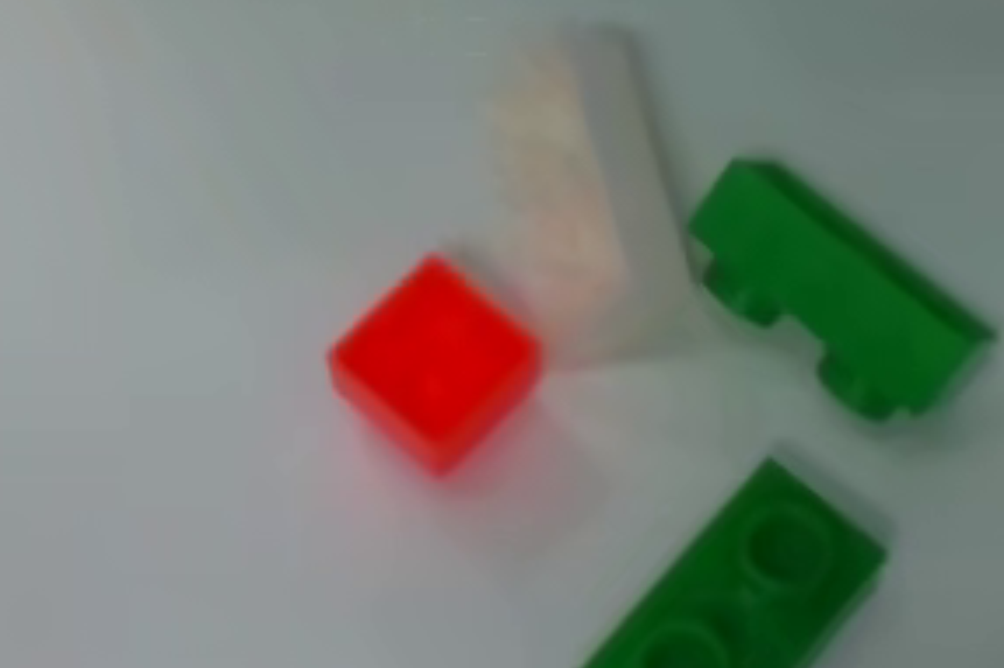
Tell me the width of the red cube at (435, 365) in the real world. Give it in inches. 0.7 inches
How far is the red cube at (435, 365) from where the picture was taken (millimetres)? 216 millimetres
